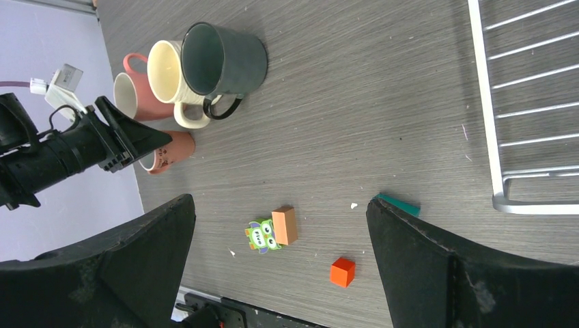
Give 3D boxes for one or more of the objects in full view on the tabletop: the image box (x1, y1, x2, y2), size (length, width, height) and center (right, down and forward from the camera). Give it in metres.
orange cube: [330, 258, 355, 288], [0.027, 0.026, 0.026], [0.074, 0.143, 0.394] m
tan wooden block: [272, 206, 298, 245], [0.052, 0.025, 0.025], [-0.005, 0.090, 0.442] m
dark green mug: [181, 22, 268, 120], [0.109, 0.093, 0.087], [-0.088, -0.130, 0.416] m

